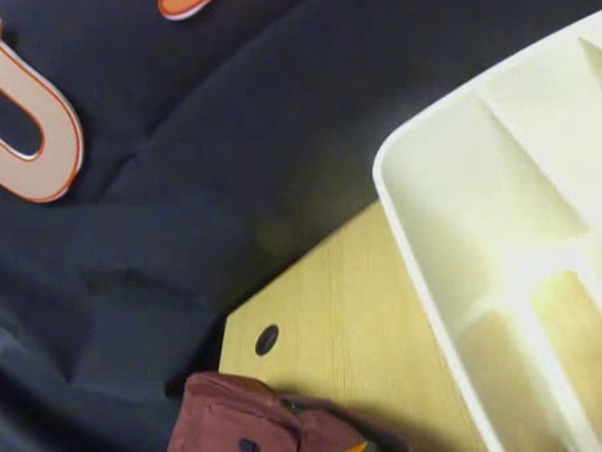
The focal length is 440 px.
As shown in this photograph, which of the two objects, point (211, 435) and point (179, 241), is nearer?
point (211, 435)

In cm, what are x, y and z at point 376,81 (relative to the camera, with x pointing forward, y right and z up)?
(47.4, 7.5, 18.9)

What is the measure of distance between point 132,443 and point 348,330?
1.757 ft

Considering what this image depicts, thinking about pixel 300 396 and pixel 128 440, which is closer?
pixel 300 396

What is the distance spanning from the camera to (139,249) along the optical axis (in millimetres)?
661

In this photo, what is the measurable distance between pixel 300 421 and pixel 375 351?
0.451 feet

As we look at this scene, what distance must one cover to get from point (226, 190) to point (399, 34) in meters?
0.308

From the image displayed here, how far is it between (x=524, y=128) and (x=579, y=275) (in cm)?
14.2

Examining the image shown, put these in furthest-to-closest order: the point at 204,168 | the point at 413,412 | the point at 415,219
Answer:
the point at 204,168 > the point at 413,412 > the point at 415,219

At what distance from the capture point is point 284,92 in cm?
48.1

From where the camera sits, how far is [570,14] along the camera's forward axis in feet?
1.294

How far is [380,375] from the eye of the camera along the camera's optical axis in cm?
39.6

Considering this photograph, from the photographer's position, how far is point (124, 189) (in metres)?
0.571

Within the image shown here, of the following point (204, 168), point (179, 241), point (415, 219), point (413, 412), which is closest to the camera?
point (415, 219)

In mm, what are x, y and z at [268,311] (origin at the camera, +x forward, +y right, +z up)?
(677, -56, -147)

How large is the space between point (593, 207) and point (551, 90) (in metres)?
0.117

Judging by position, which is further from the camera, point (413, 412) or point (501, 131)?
point (413, 412)

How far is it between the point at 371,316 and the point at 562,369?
241 millimetres

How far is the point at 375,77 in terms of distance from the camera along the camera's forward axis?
471 mm

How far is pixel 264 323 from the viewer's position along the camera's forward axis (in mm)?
660

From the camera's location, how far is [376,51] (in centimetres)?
44.5

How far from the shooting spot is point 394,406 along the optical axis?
0.355 meters

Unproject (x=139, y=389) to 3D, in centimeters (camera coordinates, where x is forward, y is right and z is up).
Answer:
(70.9, -32.6, -30.8)
